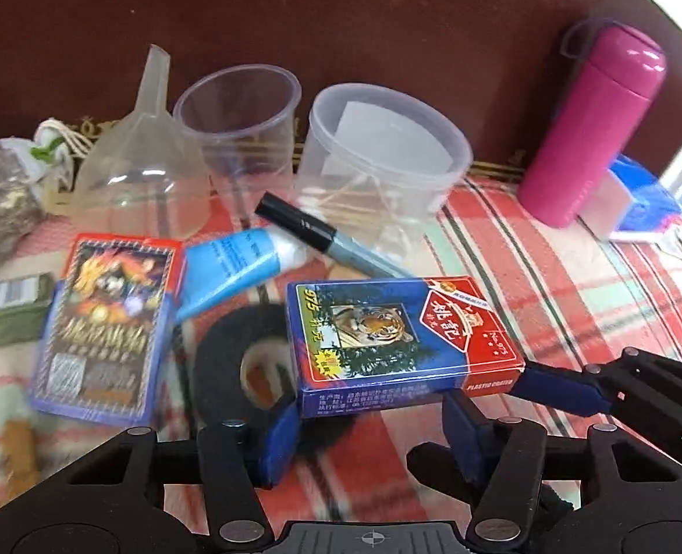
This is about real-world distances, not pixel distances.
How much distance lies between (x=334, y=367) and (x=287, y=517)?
0.078m

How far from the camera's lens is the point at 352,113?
0.265 meters

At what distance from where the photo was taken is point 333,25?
24.2 cm

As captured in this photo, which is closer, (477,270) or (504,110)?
(477,270)

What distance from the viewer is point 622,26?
24.5cm

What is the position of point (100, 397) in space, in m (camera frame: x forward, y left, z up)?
(0.156, 0.101, -0.048)

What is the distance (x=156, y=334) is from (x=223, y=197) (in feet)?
0.357

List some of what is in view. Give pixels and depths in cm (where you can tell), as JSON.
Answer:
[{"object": "black tape roll", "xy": [230, 365], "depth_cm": 18.6}, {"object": "clear tub", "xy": [386, 149]}, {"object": "pink bottle", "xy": [589, 120], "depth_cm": 29.6}]

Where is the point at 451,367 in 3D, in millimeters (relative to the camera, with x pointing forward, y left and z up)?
(152, -40, -33)

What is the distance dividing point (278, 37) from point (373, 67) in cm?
7.1

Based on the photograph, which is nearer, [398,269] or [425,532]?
[425,532]

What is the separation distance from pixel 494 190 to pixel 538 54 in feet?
0.440

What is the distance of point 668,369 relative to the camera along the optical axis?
152 mm

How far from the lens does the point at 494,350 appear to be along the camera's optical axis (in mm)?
164

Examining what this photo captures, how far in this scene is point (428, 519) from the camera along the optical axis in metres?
0.179

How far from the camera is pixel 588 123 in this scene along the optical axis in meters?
0.298

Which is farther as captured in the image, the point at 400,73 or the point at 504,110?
the point at 504,110

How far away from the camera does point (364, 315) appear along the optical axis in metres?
0.161
